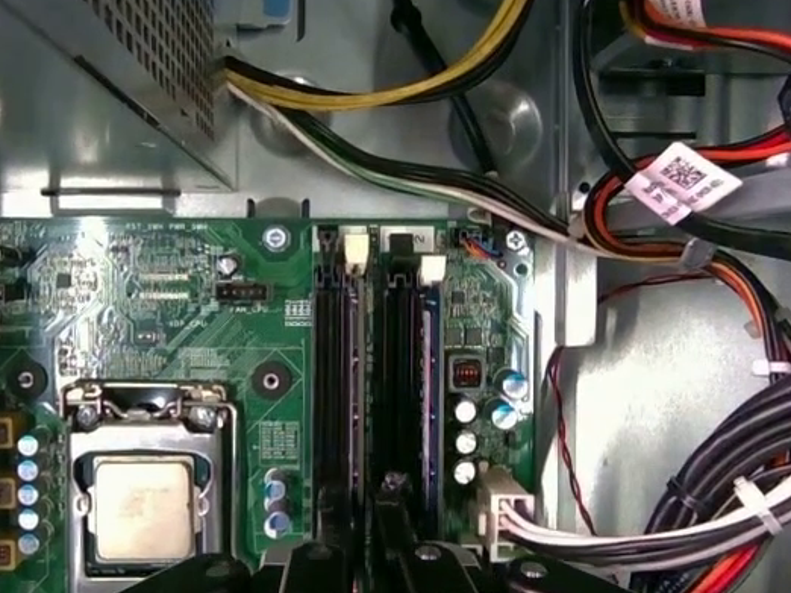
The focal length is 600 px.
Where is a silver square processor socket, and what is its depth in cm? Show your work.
Location: (143, 495)
Endpoints: (143, 457), (143, 563)
Apparent size = 563 − 457 = 106 px
Physical size ≈ 3.3 cm
Distance from the camera = focal length × physical size ÷ apparent size = 600 × 3.3 ÷ 106 = 18.7 cm
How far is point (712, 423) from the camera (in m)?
0.20
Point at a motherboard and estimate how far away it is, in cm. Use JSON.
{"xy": [90, 404], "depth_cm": 18.1}
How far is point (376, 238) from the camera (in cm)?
17.1
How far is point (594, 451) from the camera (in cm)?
20.0
